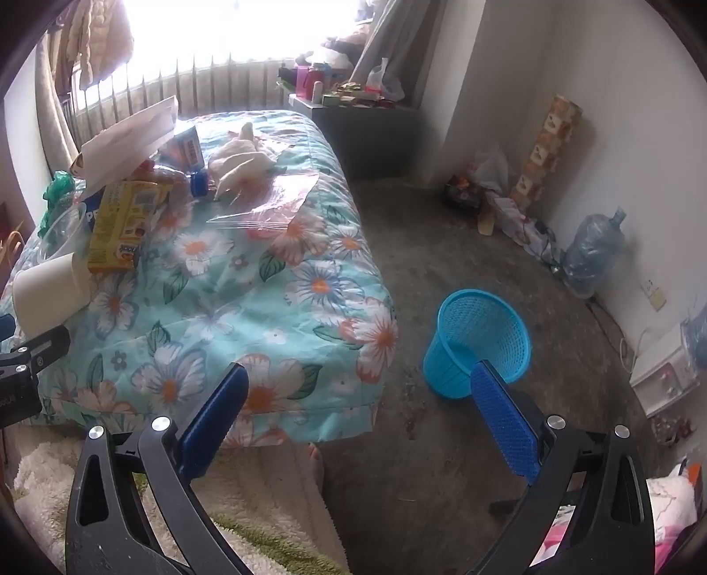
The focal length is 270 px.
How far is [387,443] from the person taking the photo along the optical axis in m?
0.593

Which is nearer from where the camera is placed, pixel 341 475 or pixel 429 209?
pixel 341 475

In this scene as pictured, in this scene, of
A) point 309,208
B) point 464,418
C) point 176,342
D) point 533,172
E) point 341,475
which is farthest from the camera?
point 533,172

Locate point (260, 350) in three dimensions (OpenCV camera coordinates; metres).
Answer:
(-0.074, 0.043, 0.187)

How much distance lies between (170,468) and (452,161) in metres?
1.565

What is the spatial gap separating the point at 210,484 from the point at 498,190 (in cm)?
161.8

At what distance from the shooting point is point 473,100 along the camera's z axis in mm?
1030

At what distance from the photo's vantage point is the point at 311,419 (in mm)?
181

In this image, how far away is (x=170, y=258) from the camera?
215mm

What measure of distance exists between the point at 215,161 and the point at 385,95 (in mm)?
1208

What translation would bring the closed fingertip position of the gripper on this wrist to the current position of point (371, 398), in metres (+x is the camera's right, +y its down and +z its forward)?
(0.007, 0.048, 0.075)

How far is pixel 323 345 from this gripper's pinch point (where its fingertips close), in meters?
0.076

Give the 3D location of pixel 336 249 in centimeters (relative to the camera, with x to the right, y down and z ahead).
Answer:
(-2.4, -4.1, 26.1)

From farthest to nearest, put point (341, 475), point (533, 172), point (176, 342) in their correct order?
point (533, 172), point (341, 475), point (176, 342)

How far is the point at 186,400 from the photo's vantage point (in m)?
0.158

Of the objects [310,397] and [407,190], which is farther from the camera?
[407,190]

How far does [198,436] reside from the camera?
0.063 meters

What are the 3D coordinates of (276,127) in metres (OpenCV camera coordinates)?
(-0.156, -0.301, 0.415)

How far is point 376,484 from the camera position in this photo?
20.55 inches

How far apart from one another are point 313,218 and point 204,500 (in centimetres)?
28.5

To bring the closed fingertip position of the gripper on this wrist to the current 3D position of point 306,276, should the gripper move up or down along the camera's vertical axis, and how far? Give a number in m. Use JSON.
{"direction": "up", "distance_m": 0.050}

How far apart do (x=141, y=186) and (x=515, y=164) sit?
1.817 meters

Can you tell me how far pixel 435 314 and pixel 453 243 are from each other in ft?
1.351

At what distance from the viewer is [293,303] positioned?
21.8 cm

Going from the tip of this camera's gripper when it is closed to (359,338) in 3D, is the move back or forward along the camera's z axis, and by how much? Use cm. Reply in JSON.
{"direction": "forward", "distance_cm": 8.2}

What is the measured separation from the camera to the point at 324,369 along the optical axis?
191 mm
